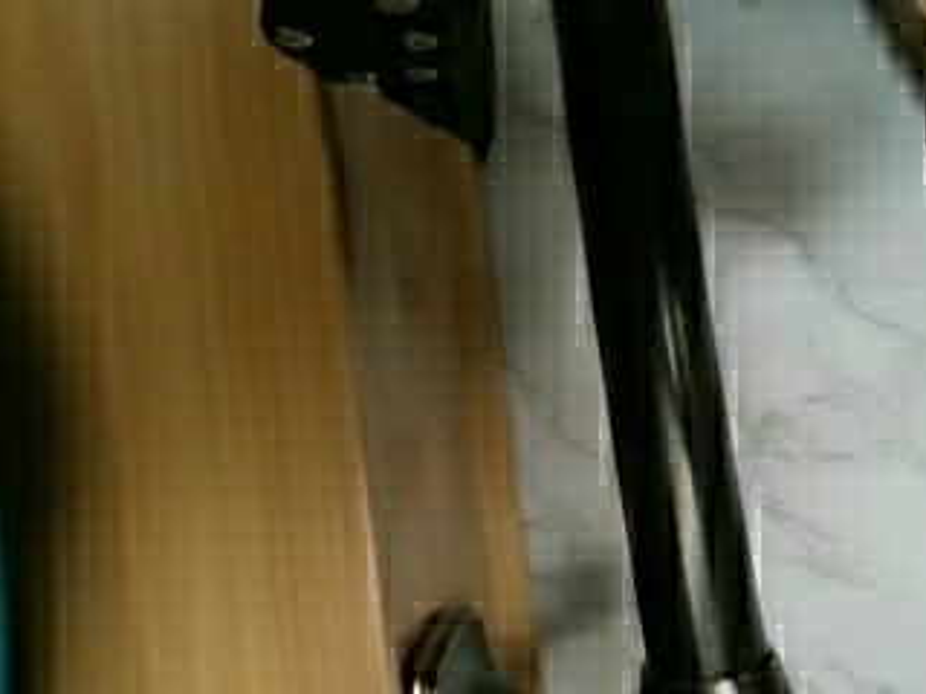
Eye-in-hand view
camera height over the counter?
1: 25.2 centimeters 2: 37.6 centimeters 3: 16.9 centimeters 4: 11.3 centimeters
1

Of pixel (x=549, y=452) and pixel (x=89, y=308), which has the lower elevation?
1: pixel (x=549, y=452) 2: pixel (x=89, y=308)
1

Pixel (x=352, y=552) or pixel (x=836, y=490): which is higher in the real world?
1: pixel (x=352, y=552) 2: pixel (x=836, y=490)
1

